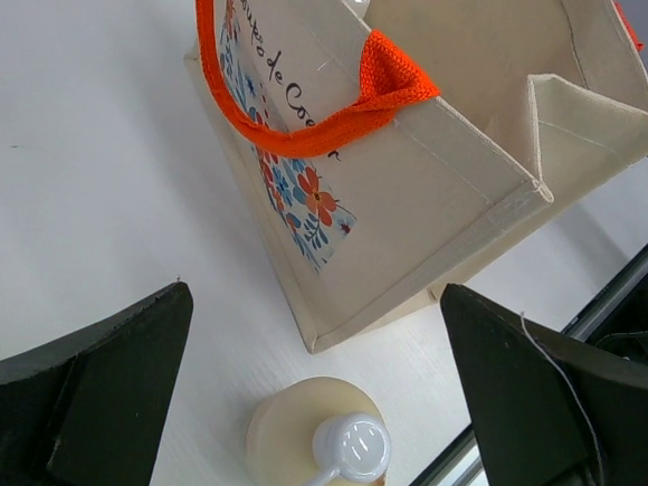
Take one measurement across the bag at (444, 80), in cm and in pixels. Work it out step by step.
Real size ≈ 31.7 cm
Endpoints: (233, 171), (616, 7)
Size in pixels = sqrt((616 - 233)^2 + (171 - 7)^2) = 417 px
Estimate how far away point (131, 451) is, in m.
0.10
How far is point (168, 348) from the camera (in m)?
0.13
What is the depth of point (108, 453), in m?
0.09
